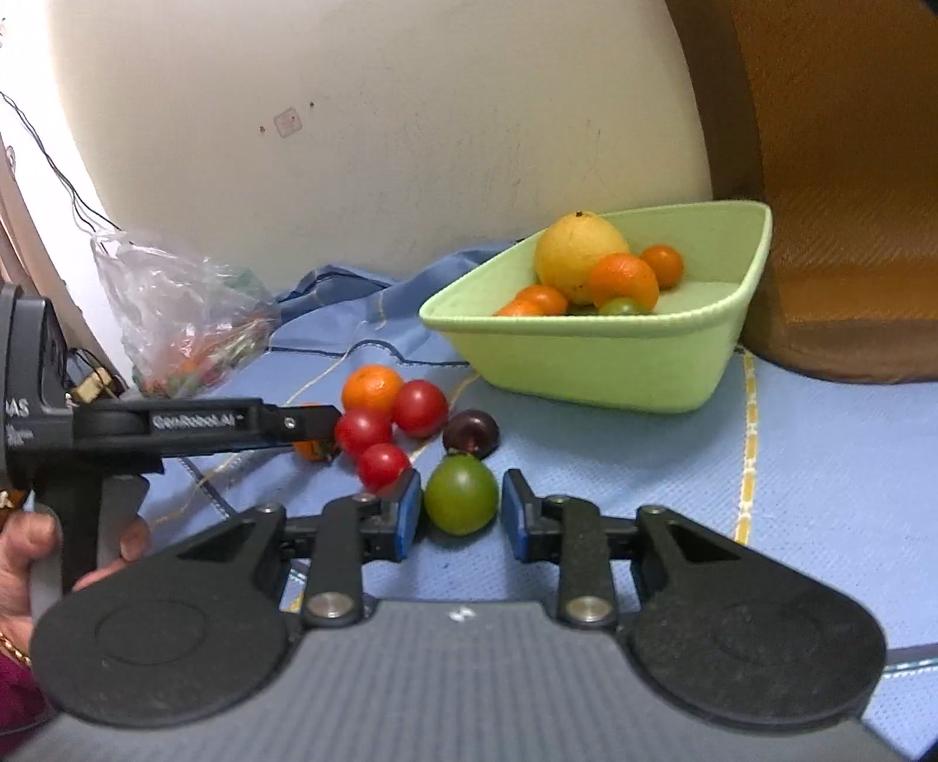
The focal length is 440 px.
measured depth of the yellow fruit @ column 568, row 249 ... 253 millimeters
the green fruit @ column 461, row 496 aperture needed ... 28 millimeters
Distance (the yellow fruit @ column 568, row 249, the green fruit @ column 461, row 496) ... 169 millimeters
camera depth of the small orange @ column 617, row 274 ... 221 millimeters
